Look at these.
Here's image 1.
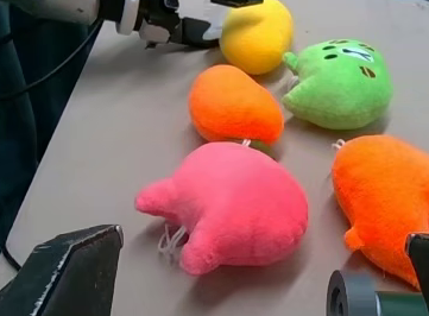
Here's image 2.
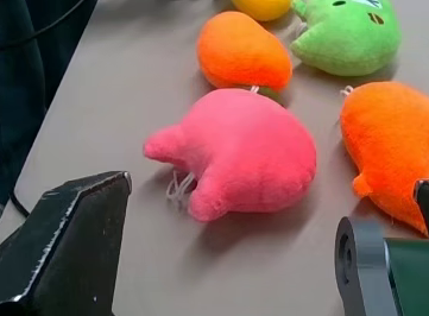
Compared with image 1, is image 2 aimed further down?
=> Yes.
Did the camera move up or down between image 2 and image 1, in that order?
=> Up.
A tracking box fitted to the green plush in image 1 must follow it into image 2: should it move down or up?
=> Up.
